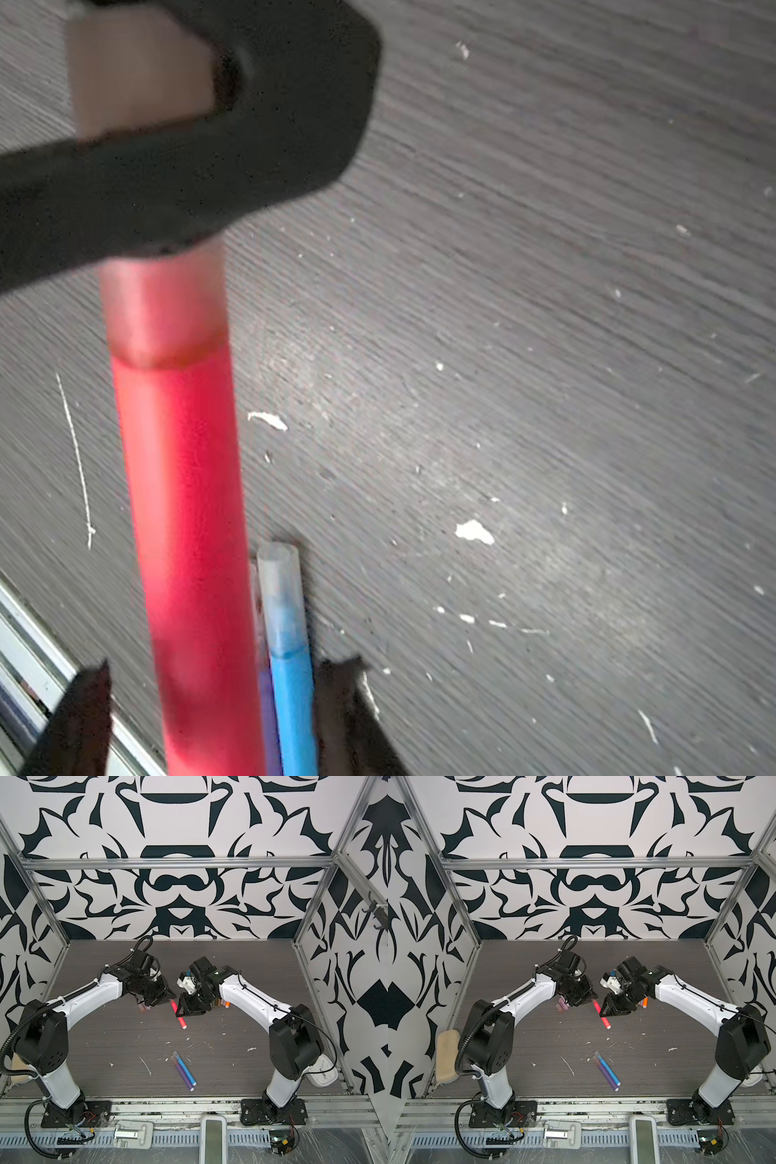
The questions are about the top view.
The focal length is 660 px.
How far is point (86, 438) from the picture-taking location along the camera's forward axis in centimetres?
27.6

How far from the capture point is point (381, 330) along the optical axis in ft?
0.70

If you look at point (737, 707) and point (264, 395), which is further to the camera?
point (264, 395)

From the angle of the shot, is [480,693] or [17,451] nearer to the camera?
[480,693]

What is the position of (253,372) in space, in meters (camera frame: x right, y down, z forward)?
(-0.049, -0.005, 0.235)

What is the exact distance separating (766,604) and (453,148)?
13.4cm

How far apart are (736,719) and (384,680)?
3.93 inches

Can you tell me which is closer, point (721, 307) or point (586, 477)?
point (721, 307)

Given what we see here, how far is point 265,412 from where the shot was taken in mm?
238

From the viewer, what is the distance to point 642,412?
0.20m

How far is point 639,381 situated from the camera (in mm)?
195

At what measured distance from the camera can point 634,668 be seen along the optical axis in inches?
8.56

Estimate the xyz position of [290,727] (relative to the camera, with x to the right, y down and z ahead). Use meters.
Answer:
(-0.039, 0.116, 0.254)

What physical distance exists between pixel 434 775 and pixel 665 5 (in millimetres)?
230

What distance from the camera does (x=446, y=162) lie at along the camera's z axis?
7.61 inches

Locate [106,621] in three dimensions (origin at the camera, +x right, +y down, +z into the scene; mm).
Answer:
(-134, 104, 301)

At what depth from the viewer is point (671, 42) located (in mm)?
170

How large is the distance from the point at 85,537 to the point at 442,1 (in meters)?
0.25

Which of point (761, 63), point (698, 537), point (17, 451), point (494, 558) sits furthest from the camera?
point (17, 451)

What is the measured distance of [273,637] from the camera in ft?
0.81

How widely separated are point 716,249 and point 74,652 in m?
0.31

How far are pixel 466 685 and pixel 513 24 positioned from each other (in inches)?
7.42

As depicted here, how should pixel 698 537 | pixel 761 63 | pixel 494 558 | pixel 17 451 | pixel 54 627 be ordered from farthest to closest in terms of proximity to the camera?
1. pixel 54 627
2. pixel 17 451
3. pixel 494 558
4. pixel 698 537
5. pixel 761 63
